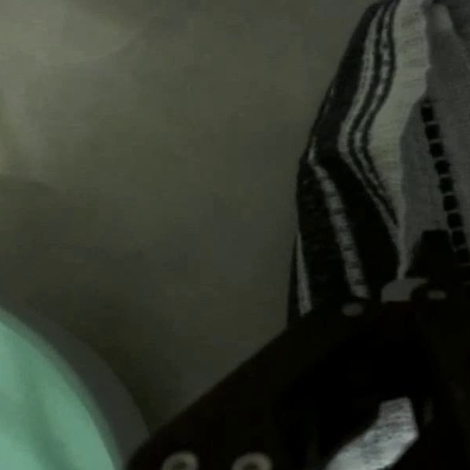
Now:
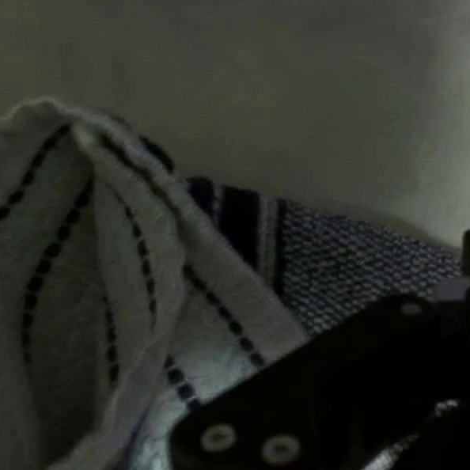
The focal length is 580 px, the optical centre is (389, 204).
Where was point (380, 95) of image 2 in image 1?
out of view
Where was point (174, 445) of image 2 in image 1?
on the gripper
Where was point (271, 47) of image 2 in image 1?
out of view
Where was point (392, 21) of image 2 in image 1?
out of view
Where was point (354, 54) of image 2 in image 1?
out of view
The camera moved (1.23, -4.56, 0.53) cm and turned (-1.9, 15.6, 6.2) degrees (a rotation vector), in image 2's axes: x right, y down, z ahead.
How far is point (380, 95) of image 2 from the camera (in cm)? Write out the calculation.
Same point in image 1: out of view, so can't triangulate
Depth ~ 24.2 cm
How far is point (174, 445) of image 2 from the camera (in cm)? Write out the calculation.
Same point in image 1: it moves with the camera, so can't triangulate
Depth ~ 8.2 cm
